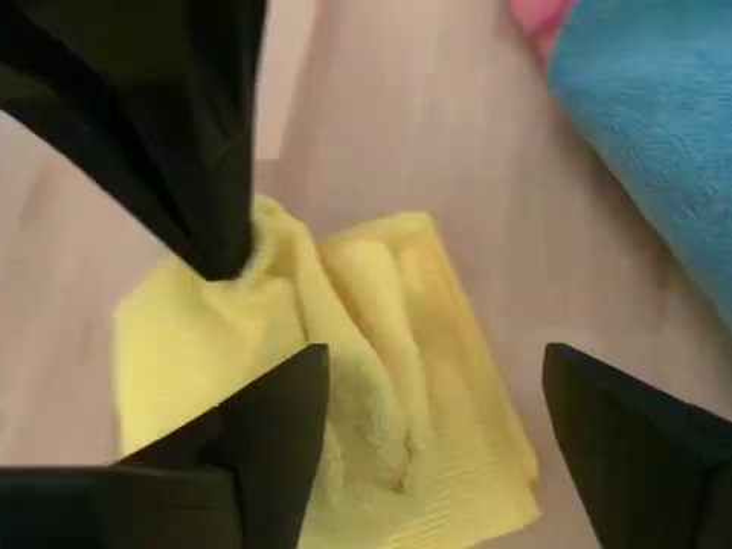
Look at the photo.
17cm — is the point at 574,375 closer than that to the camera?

yes

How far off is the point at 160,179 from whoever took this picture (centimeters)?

11.3cm

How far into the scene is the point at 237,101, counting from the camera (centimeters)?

11.0cm

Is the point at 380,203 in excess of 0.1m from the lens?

yes

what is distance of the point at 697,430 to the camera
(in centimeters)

6.4cm

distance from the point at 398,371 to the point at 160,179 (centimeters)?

7.0cm

